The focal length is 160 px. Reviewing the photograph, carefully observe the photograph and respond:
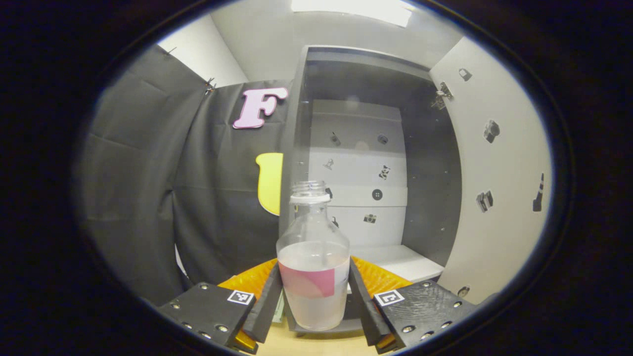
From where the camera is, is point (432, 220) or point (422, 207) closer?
point (432, 220)

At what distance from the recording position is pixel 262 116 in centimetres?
82.0

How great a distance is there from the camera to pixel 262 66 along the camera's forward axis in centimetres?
197.2

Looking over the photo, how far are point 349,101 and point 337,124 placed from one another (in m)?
0.146

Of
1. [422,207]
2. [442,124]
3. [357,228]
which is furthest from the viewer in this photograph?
[357,228]

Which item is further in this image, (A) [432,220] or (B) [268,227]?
(B) [268,227]

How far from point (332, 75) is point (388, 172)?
42.9cm

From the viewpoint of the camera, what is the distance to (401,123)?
0.560 meters

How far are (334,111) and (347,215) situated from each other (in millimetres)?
455

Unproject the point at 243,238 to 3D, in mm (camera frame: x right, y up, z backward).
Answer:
(-354, -335, -672)

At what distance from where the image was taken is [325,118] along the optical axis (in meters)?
0.580

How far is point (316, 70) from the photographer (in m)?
0.361

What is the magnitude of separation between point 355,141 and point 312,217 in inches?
20.11

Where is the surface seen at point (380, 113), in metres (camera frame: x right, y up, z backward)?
(0.277, 0.310, -0.572)

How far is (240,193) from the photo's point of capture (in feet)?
2.331

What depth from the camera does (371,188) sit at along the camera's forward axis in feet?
1.753

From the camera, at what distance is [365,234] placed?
51.3 cm

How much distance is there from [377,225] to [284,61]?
2.794 m

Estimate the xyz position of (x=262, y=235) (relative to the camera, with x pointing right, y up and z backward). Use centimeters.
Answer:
(-24.7, -30.2, -67.5)

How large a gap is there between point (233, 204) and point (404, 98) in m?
0.923

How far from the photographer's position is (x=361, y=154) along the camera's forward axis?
55.4cm

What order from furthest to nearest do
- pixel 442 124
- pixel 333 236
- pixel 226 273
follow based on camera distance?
pixel 226 273, pixel 442 124, pixel 333 236

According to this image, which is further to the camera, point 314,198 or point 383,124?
point 383,124
